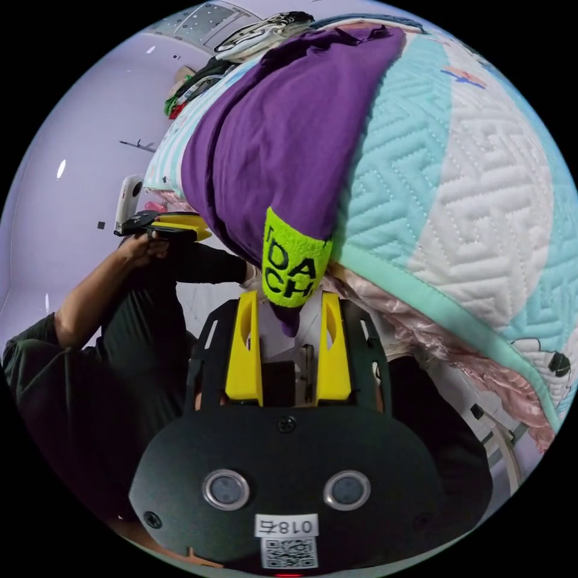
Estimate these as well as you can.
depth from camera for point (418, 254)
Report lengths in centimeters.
I'd estimate 7.6 cm.

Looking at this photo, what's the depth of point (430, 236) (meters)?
It's roughly 0.066 m from the lens.

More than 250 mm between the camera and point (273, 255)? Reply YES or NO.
NO

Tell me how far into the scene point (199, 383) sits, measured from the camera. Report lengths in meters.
Roughly 0.064 m.

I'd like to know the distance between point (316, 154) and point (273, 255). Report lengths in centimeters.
8.0 cm or so.

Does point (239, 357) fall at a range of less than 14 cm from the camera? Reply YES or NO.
YES

